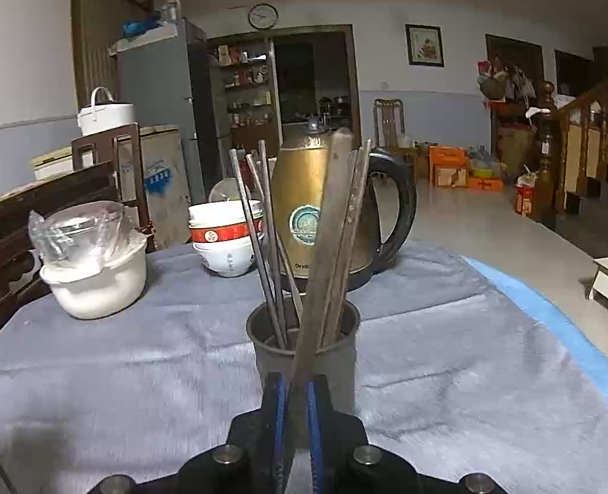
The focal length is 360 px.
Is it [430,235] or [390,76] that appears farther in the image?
[390,76]

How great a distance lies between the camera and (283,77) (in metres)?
4.585

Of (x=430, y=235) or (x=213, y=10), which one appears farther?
(x=213, y=10)

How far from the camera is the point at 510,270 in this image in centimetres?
189.9

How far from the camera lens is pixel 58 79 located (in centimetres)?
183.2

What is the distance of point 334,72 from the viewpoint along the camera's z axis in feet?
14.793

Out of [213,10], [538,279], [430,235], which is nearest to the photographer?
[538,279]

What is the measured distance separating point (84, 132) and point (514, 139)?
4694 millimetres

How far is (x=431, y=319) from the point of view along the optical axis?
41.6 cm

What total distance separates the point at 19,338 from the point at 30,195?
314mm

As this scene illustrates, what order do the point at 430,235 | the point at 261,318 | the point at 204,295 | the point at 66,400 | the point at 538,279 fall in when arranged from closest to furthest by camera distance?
1. the point at 261,318
2. the point at 66,400
3. the point at 204,295
4. the point at 538,279
5. the point at 430,235

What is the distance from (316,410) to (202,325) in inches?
14.68

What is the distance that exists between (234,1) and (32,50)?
3.096 m

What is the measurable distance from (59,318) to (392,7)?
4.914 meters

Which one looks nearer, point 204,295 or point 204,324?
point 204,324

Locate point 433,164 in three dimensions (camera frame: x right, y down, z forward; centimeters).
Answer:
(151.8, -99.0, 401.1)

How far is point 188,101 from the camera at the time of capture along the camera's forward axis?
264.1 centimetres

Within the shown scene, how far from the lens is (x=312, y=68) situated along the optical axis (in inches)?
177.40

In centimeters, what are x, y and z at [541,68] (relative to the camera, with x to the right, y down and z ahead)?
(343.0, -270.5, 398.7)

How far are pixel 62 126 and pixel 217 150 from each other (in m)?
1.675

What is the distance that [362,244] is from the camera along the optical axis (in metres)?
0.494

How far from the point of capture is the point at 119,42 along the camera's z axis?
2449 mm

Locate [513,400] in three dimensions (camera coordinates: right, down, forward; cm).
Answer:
(19.6, 13.5, 27.3)
